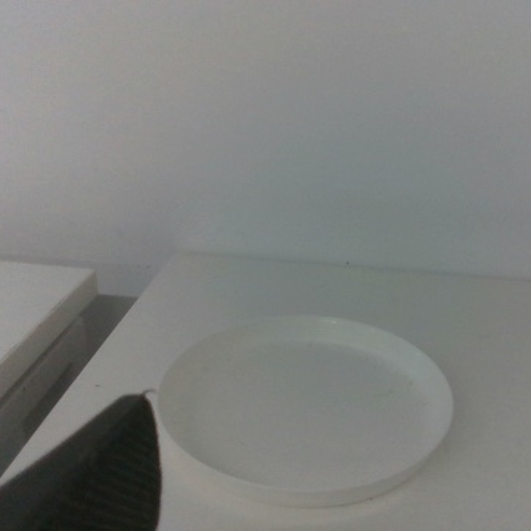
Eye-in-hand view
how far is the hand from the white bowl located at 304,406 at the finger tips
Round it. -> 32 cm.
